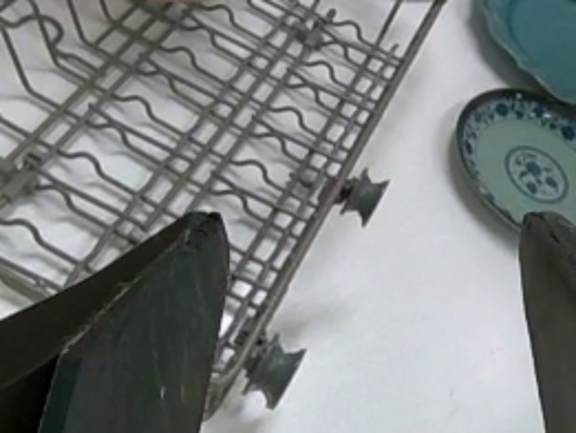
Hey, which is nearer the camera, point 491,230 or point 402,383?

point 402,383

Distance from point 171,169 to point 532,423? Round it.

approx. 10 inches

Give me the direct distance from point 555,206 to point 559,89. Round it.

approx. 5 inches

If you measured from the camera, how much farther would point 555,206 be than point 532,423? Round it.

approx. 4 inches

How far does point 521,392 lie from the point of view of this shot? Round it.

approx. 21 inches

Does point 171,169 lie beyond 8 inches of the camera? (Y/N)

Y

